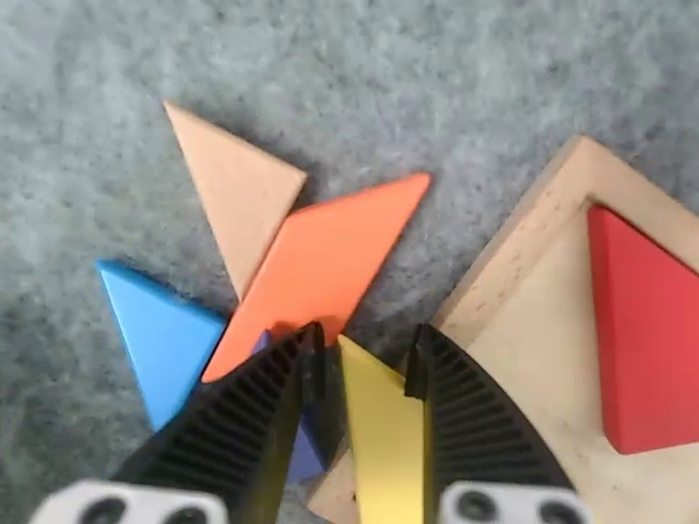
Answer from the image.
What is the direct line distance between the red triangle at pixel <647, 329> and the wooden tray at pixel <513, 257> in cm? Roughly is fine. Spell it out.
four centimetres
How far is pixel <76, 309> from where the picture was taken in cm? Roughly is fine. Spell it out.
fourteen centimetres
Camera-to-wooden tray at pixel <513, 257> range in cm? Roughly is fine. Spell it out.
thirteen centimetres
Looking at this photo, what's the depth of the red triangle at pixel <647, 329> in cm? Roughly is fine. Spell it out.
thirteen centimetres
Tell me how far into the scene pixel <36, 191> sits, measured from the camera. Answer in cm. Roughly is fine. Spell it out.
fourteen centimetres
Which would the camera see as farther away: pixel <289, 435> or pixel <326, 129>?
pixel <326, 129>
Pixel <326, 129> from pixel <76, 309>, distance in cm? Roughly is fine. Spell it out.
nine centimetres
